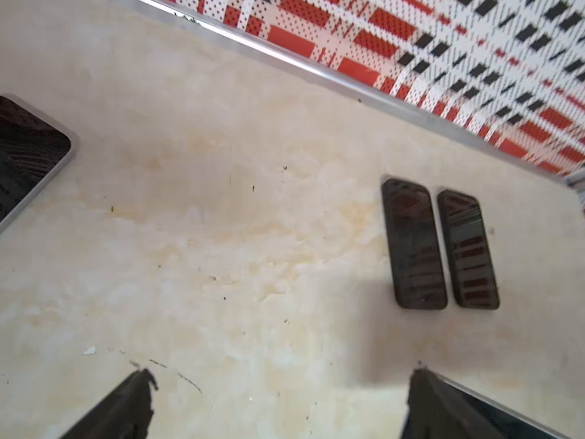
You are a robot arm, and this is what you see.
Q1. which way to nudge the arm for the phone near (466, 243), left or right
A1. right

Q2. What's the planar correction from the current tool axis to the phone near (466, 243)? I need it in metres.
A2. right by 0.252 m, down by 0.123 m

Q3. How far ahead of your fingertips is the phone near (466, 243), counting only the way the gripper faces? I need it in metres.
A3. 0.280 m

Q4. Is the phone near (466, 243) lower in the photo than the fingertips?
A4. no

